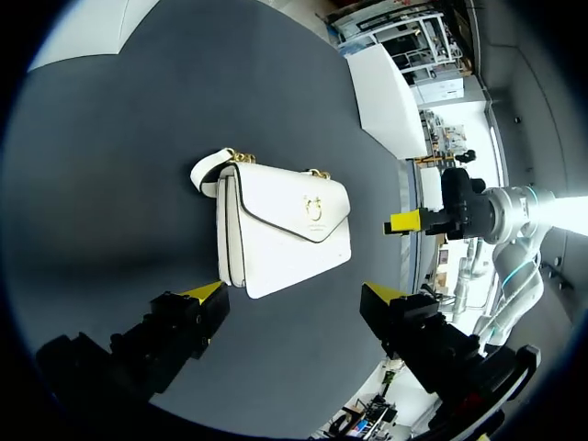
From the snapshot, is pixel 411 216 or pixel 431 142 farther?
pixel 431 142

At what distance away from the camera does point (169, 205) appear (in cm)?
17.9

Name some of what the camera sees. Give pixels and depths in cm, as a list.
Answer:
- bag [280,231]: 21.1 cm

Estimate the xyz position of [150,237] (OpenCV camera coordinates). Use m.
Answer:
(-0.150, 0.019, 0.163)

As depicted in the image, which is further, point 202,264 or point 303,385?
point 303,385

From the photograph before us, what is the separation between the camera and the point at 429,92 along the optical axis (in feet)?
9.032

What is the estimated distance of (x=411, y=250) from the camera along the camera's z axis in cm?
89.6

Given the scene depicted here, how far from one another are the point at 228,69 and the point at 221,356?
41.8 cm

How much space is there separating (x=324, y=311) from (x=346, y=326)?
12.7cm

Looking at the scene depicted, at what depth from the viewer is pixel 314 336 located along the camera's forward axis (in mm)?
338

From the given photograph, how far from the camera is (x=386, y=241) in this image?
1.951 feet

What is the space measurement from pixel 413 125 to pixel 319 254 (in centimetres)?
51.2

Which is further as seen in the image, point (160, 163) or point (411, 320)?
point (160, 163)

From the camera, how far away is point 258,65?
0.842 feet

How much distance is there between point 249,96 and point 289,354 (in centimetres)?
43.8

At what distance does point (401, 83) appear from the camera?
1.476 ft

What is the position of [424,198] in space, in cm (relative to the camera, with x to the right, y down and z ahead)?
(102.7, -15.9, 128.2)

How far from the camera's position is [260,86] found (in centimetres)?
26.1
